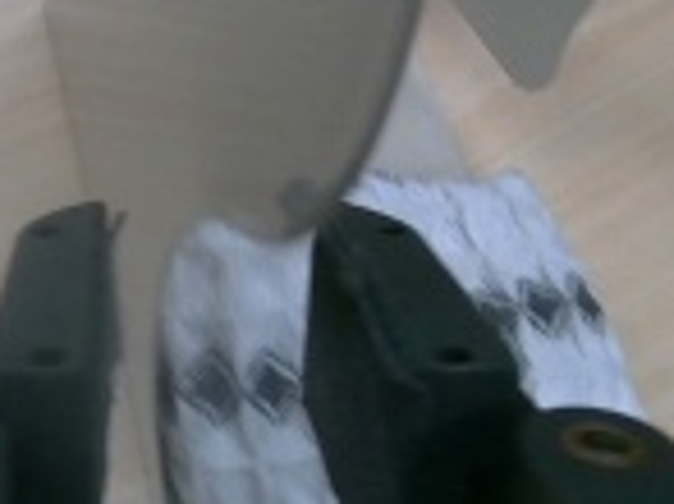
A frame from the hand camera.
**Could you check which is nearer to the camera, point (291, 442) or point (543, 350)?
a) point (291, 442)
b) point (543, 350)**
a) point (291, 442)

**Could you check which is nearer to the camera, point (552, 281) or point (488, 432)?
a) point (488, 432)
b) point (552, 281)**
a) point (488, 432)

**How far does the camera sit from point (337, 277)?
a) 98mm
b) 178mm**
a) 98mm

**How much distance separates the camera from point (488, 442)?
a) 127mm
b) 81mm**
b) 81mm

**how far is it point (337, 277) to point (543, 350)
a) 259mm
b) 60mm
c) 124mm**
c) 124mm

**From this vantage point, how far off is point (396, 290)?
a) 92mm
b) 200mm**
a) 92mm

